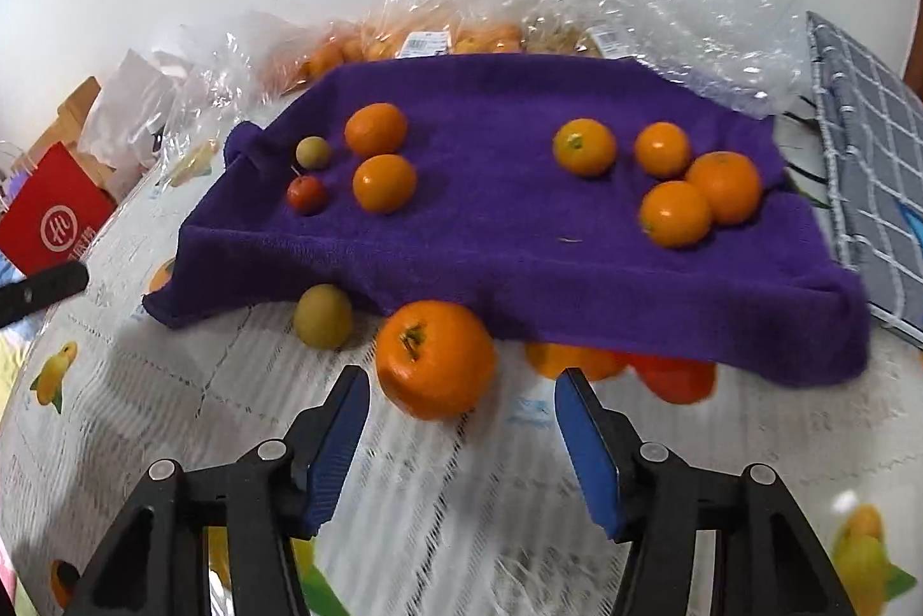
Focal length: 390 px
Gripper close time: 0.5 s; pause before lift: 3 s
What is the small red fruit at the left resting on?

The purple towel

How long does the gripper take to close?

0.5 s

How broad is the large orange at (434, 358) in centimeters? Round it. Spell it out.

Four centimetres

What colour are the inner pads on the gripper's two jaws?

Blue

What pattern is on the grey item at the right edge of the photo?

A grid of white lines

